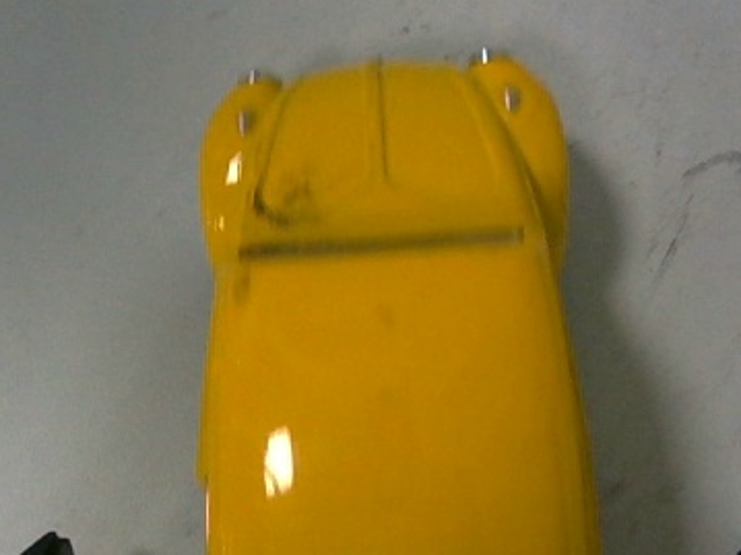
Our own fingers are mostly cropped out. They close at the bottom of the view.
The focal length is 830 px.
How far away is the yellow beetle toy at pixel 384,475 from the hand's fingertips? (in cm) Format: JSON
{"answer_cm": 2.4}
